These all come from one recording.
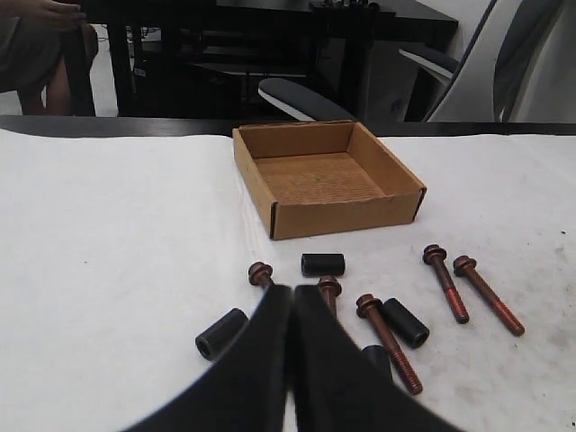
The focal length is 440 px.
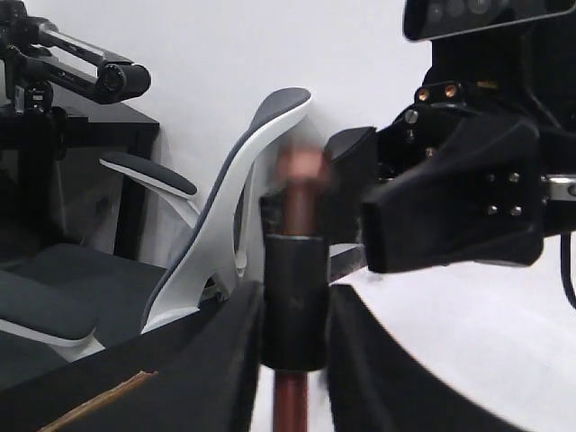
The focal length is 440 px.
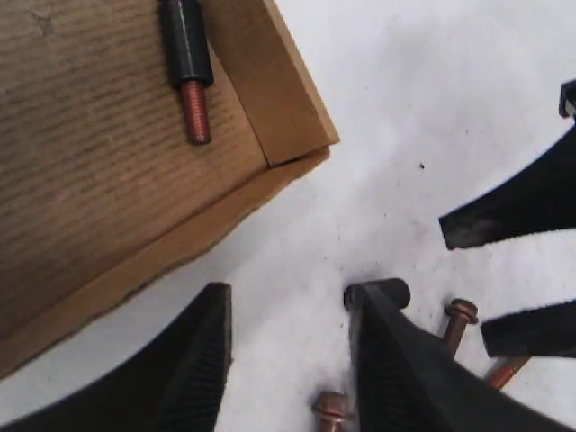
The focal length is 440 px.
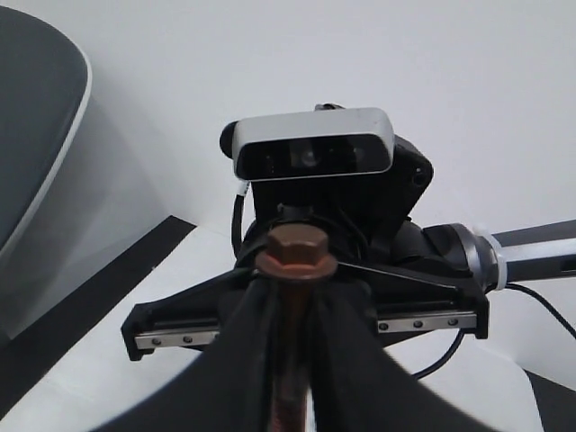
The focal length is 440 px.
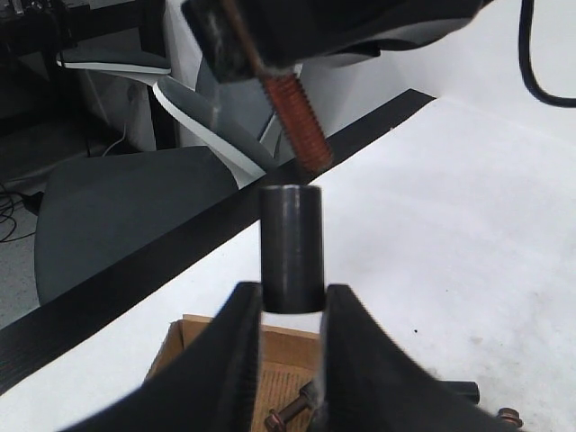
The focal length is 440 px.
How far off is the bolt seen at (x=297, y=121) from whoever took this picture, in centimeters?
10.7 cm.
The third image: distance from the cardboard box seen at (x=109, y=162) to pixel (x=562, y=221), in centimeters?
17.3 cm.
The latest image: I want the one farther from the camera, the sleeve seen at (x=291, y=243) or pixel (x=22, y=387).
Pixel (x=22, y=387).
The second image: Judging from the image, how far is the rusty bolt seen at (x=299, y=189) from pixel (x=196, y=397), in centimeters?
6.7 cm.
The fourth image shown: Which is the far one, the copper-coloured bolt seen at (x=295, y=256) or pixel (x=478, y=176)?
Pixel (x=478, y=176).
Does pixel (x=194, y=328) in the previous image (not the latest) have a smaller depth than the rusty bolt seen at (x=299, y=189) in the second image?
No.
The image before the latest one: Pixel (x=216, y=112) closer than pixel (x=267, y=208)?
No.
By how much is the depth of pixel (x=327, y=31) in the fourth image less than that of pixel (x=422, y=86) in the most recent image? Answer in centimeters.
21.6 cm.
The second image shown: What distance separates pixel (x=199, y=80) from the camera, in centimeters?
112.1 cm.
